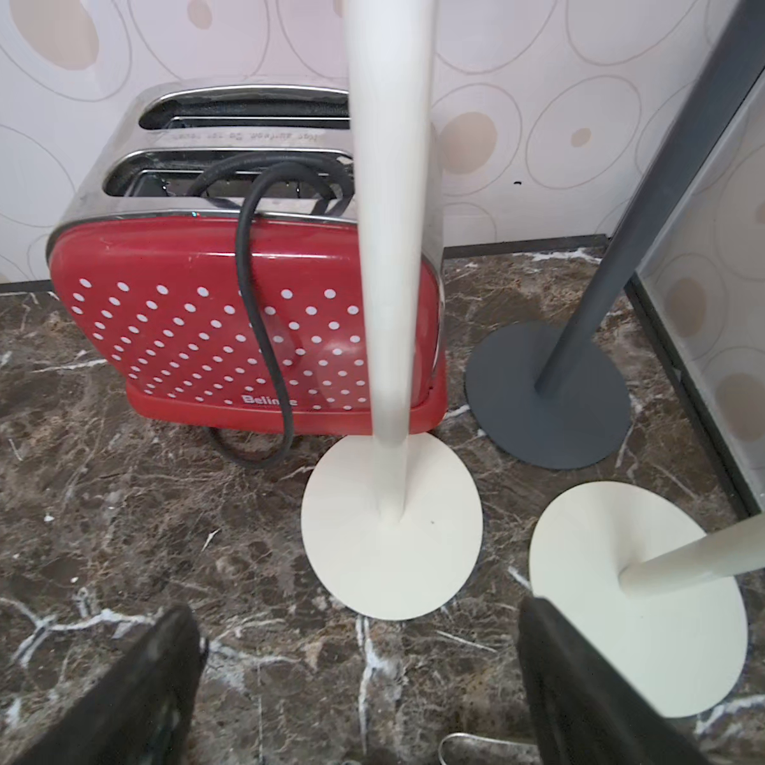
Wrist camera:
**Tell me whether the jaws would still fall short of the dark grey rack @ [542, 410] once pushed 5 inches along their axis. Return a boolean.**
true

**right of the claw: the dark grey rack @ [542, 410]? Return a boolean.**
true

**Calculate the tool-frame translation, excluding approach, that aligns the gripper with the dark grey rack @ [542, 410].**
right 6.2 inches, then down 3.9 inches

